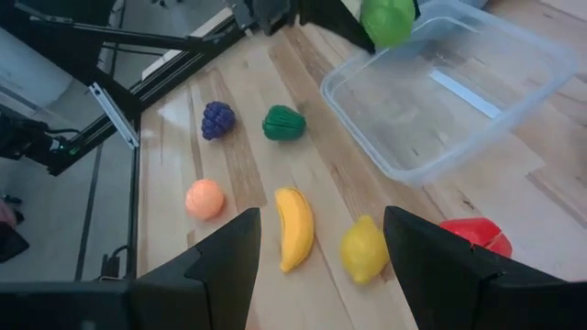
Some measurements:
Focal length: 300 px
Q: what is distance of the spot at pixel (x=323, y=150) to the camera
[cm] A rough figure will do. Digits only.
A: 38
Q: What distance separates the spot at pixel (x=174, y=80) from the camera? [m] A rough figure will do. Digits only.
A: 0.65
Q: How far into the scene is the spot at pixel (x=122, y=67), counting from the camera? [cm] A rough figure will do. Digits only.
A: 334
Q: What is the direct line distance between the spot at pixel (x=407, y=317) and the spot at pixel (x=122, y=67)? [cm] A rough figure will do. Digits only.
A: 392
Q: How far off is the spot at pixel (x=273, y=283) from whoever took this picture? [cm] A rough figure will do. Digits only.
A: 33
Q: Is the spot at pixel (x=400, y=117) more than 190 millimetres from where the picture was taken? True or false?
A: True
